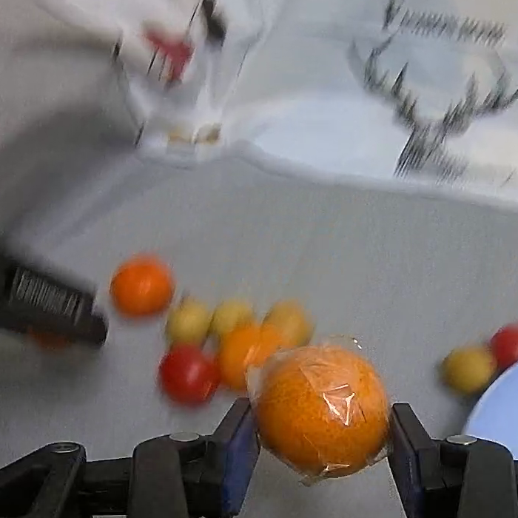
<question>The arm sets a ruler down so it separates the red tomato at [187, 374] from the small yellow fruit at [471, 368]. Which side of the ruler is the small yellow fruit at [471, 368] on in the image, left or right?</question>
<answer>Right</answer>
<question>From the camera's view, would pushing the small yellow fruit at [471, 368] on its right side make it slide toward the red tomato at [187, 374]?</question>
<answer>Yes</answer>
